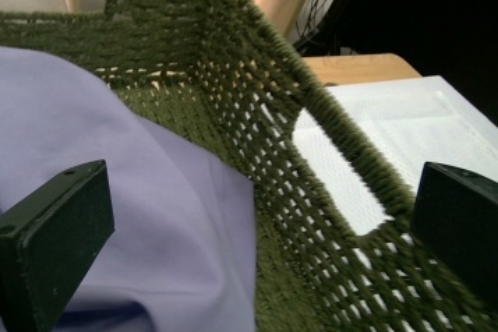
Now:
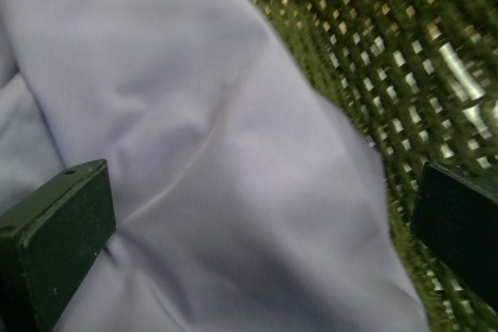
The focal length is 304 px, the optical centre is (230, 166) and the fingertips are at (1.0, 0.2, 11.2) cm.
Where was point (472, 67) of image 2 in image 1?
[275, 116]
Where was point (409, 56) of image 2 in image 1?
[250, 113]
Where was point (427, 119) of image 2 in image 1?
[268, 152]
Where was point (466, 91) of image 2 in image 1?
[277, 131]
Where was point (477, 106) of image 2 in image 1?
[284, 140]
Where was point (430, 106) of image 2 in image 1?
[267, 144]
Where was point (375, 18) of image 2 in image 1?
[231, 90]
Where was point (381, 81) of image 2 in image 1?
[243, 131]
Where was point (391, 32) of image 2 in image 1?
[240, 98]
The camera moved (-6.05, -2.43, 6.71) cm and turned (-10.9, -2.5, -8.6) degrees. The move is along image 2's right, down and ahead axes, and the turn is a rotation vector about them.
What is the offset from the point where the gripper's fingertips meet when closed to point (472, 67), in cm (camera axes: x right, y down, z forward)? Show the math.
Same point in image 1: (275, 116)
Lens distortion: small
Without the rotation = (275, 116) rotated by (10.9, 2.5, 8.6) degrees = (303, 62)
Parallax in x = 303 - 472 = -169 px
Pixels from centre = 303 - 230 = 73 px
Depth = (focal length * move right - pixels from centre * move ahead) / parallax = (304 * (-6.05) - 73 * 6.71) / (-169) = (-1839.2 - 489.83) / (-169) = -2329.03 / (-169) = 13.8 cm
Right of the camera = (x - centre x) * depth / focal length = (472 - 230) * 13.8 / 304 = 11.0 cm
Down from the camera = (y - centre y) * depth / focal length = (67 - 166) * 13.8 / 304 = -4.5 cm
Offset = (right, down, depth) - fingertips = (11.0, -4.5, 13.8) - (1.0, 0.2, 11.2) = (10.0, -4.7, 2.6) cm
Between the fingers? no
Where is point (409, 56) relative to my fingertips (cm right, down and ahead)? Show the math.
Same point in image 1: (250, 113)
Lens distortion: small
Without the rotation = (250, 113) rotated by (10.9, 2.5, 8.6) degrees = (277, 55)
Parallax in x = 277 - 409 = -132 px
Pixels from centre = 277 - 230 = 47 px
Depth = (focal length * move right - pixels from centre * move ahead) / parallax = (304 * (-6.05) - 47 * 6.71) / (-132) = (-1839.2 - 315.37) / (-132) = -2154.57 / (-132) = 16.3 cm
Right of the camera: about 9.7 cm
Down from the camera: about -6.0 cm
Offset = (right, down, depth) - fingertips = (9.7, -6.0, 16.3) - (1.0, 0.2, 11.2) = (8.7, -6.2, 5.1) cm
Between the fingers? no
